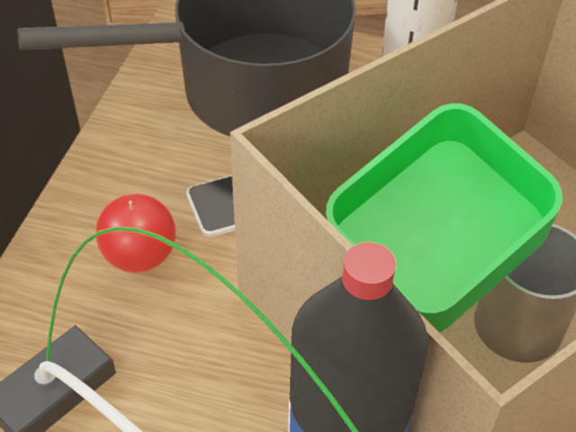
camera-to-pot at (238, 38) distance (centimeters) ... 112.7
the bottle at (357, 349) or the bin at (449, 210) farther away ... bin
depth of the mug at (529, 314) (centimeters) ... 77.1
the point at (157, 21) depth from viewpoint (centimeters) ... 115.3
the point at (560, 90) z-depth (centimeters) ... 95.0
